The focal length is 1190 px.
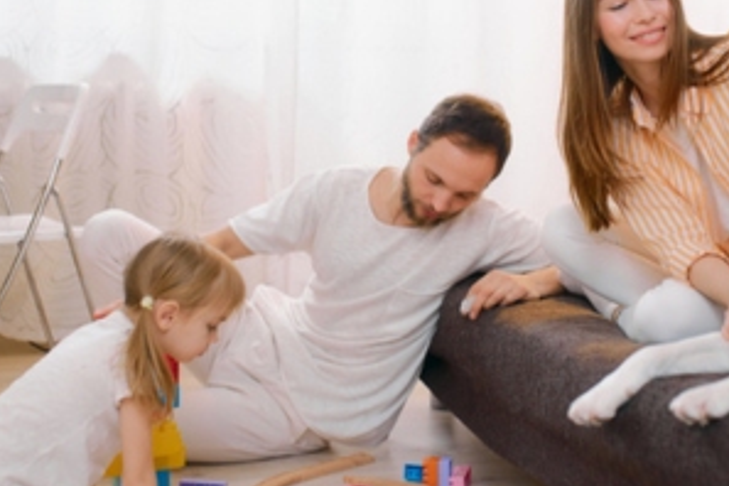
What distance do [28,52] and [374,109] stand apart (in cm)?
96

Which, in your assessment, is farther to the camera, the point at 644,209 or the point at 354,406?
the point at 354,406

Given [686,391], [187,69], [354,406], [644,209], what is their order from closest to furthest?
[686,391]
[644,209]
[354,406]
[187,69]

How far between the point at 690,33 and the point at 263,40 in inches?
62.8

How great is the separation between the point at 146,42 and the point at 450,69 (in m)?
0.86

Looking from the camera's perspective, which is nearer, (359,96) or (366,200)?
(366,200)

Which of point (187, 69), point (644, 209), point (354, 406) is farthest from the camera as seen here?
point (187, 69)

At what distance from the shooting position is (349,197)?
7.85ft

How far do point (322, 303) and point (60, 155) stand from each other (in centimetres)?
80

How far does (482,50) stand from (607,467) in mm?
2000

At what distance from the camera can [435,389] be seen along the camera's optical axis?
2420 millimetres

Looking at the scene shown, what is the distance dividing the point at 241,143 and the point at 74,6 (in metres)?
0.58

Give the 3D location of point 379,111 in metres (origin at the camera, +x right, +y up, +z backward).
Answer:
(0.04, 0.38, -3.44)

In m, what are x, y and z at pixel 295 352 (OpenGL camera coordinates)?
(-0.13, -0.22, -2.42)

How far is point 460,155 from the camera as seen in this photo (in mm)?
2148

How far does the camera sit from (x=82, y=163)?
3.34 meters

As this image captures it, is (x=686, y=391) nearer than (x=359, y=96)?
Yes

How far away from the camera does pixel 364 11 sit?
11.2ft

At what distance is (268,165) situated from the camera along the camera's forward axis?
3.40 meters

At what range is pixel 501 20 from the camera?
3.47 meters

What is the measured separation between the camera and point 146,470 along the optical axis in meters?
1.84

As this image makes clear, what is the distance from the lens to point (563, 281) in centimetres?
227

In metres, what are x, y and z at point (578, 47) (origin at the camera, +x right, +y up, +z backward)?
(0.38, 0.34, -2.06)
